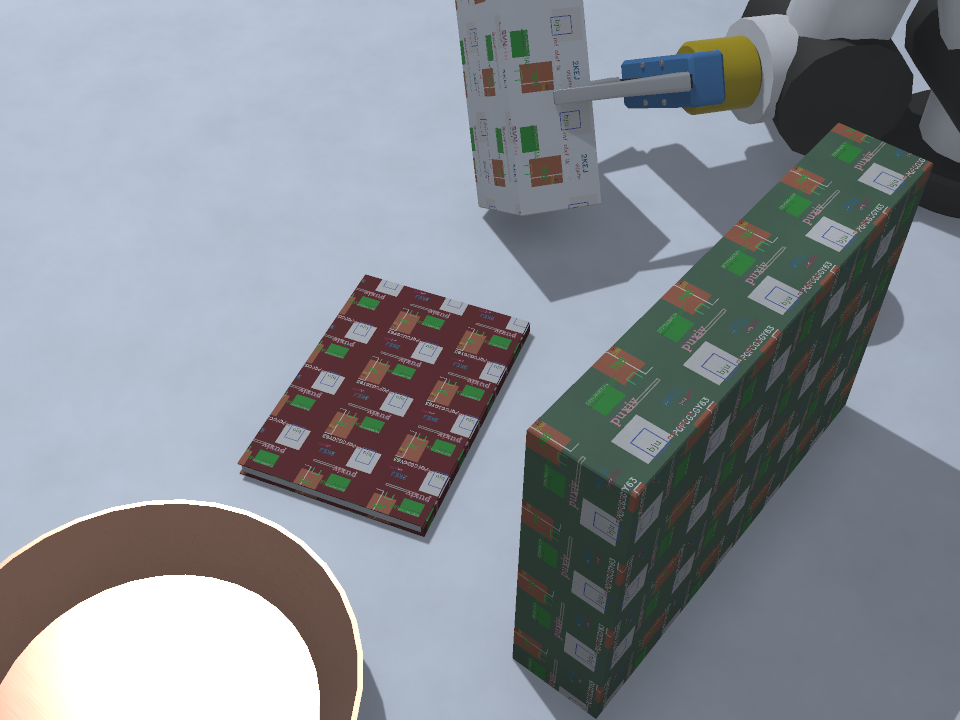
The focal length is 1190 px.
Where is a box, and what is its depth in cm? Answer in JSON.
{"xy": [702, 414], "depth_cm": 54.8}
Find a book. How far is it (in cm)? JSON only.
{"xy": [388, 404], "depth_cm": 81.5}
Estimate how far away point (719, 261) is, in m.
0.619
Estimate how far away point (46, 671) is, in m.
0.685
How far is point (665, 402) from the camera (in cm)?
55.3
